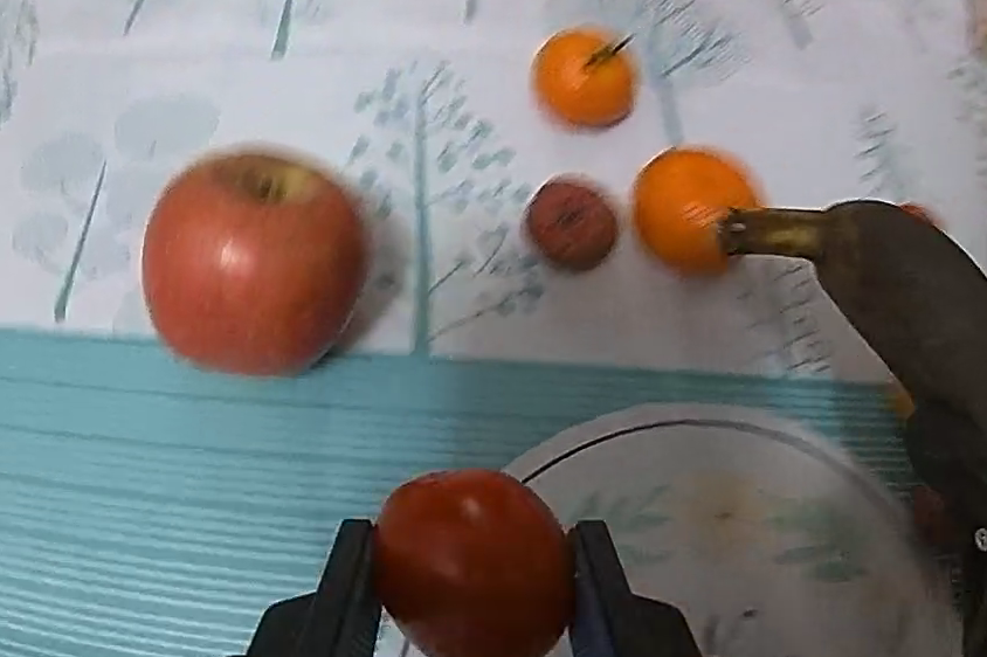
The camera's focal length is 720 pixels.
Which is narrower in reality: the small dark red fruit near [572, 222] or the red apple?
the small dark red fruit

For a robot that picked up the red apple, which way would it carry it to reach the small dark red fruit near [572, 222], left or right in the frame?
right

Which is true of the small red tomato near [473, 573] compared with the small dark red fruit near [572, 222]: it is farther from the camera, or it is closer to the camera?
closer

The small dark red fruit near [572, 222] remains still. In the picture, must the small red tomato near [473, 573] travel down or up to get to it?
up

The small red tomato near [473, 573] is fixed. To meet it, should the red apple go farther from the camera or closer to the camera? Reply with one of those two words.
closer

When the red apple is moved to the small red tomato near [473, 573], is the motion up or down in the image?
down

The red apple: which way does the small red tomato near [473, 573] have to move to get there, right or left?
left

